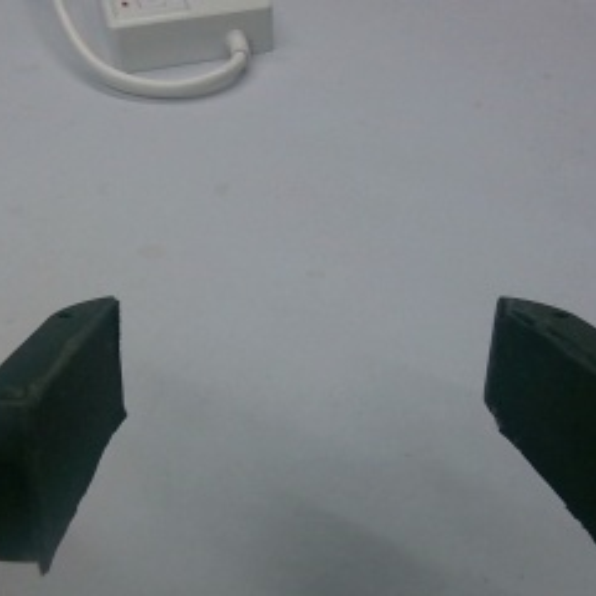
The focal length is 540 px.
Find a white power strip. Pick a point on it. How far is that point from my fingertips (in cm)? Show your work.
Where the fingertips would meet: at (297, 328), depth ≈ 11.2 cm
White power strip: at (165, 31), depth ≈ 27.5 cm
Ahead = object depth - fingertip depth = 27.5 - 11.2 = 16.3 cm
Right of the fingertips ≈ -5.5 cm
Down from the fingertips ≈ -14.3 cm
Distance = sqrt(ahead^2 + right^2 + down^2) = sqrt(16.3^2 + (-5.5)^2 + (-14.3)^2) = 22.4 cm
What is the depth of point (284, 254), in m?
0.192
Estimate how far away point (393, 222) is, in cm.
20.3
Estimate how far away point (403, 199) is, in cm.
21.2
